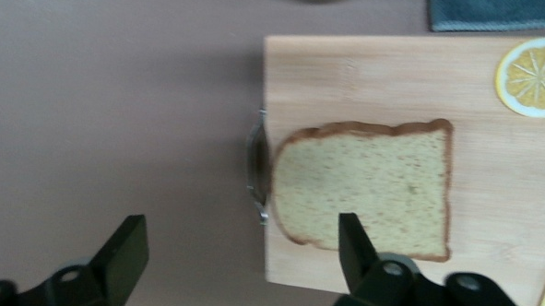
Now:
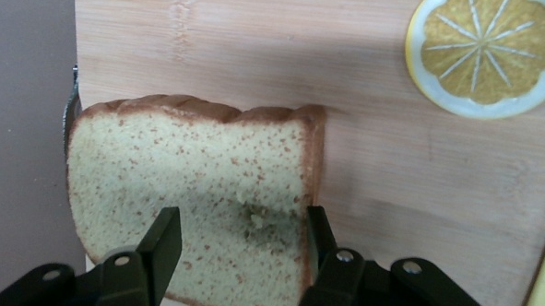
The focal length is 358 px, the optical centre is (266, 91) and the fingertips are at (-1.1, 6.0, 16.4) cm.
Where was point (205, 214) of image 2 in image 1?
[379, 193]
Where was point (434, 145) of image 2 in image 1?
[514, 134]
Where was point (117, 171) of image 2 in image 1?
[314, 175]
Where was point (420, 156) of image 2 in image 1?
[506, 141]
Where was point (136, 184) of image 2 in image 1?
[328, 182]
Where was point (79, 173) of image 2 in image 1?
[282, 181]
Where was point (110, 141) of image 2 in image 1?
[309, 156]
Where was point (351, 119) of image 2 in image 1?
[463, 125]
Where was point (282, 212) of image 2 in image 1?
[432, 184]
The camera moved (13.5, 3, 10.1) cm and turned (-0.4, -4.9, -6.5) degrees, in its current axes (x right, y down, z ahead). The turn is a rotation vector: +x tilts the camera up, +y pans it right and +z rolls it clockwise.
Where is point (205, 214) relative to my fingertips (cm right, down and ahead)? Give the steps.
Same point in image 1: (379, 193)
Lens distortion: small
With the camera's turn undone = (379, 193) rotated by (0.4, 4.9, 6.5) degrees = (401, 208)
Parallax in x = 401 - 205 = 196 px
Pixels from centre = 401 - 266 = 135 px
Depth = (focal length * move right - pixels from centre * move ahead) / parallax = (358 * 13.5 - 135 * 10.1) / 196 = (4833 - 1363.5) / 196 = 3469.5 / 196 = 17.7 cm
Right of the camera = (x - centre x) * depth / focal length = (205 - 266) * 17.7 / 358 = -3.0 cm
Down from the camera = (y - centre y) * depth / focal length = (214 - 91) * 17.7 / 358 = 6.1 cm
From the fingertips = (right, down, depth) - fingertips = (-3.0, 6.1, 17.7) - (-1.1, 6.0, 16.4) = (-1.9, 0.1, 1.3) cm
Between the fingers? maybe
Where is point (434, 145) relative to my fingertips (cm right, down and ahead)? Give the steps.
Same point in image 1: (514, 134)
Lens distortion: small
With the camera's turn undone = (514, 134) rotated by (0.4, 4.9, 6.5) degrees = (555, 166)
Parallax in x = 555 - 434 = 121 px
Pixels from centre = 555 - 266 = 289 px
Depth = (focal length * move right - pixels from centre * move ahead) / parallax = (358 * 13.5 - 289 * 10.1) / 121 = (4833 - 2918.9) / 121 = 1914.1 / 121 = 15.8 cm
Right of the camera = (x - centre x) * depth / focal length = (434 - 266) * 15.8 / 358 = 7.4 cm
Down from the camera = (y - centre y) * depth / focal length = (145 - 91) * 15.8 / 358 = 2.4 cm
From the fingertips = (right, down, depth) - fingertips = (7.4, 2.4, 15.8) - (-1.1, 6.0, 16.4) = (8.5, -3.6, -0.6) cm
Between the fingers? no
